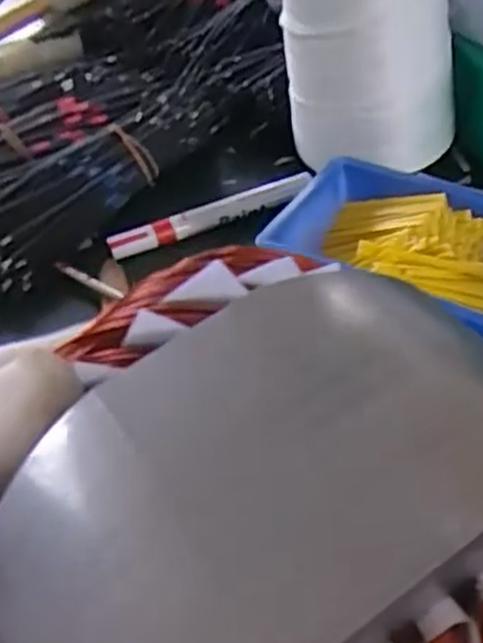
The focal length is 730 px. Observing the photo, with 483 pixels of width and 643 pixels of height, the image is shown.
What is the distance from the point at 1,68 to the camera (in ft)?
2.119

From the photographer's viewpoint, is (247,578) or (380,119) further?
(380,119)

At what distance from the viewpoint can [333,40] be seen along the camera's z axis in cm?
45.5

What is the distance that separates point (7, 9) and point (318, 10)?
33.3 cm

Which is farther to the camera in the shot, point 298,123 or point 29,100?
point 29,100

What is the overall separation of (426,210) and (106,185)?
0.221m

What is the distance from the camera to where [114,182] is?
0.517 meters

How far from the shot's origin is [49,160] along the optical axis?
523 mm

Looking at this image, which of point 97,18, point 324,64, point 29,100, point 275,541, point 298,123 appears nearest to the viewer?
point 275,541

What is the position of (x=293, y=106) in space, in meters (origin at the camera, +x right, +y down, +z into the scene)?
(0.037, -0.143, 0.515)

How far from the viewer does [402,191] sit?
43.3 centimetres

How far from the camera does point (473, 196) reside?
40.7 centimetres

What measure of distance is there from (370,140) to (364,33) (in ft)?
0.244

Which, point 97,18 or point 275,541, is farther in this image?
point 97,18

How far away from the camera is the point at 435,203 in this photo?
409 millimetres

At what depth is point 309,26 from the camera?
458 mm

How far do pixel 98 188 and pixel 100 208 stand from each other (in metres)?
0.017

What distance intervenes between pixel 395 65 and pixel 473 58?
0.072m

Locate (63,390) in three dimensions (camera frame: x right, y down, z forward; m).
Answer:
(-0.037, 0.015, 0.159)

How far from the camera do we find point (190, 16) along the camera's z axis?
639 millimetres

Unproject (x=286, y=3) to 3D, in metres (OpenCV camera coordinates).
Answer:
(0.030, -0.191, 0.471)

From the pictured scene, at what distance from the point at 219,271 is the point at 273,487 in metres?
0.054

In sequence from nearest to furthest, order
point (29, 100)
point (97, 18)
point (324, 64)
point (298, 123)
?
point (324, 64) < point (298, 123) < point (29, 100) < point (97, 18)
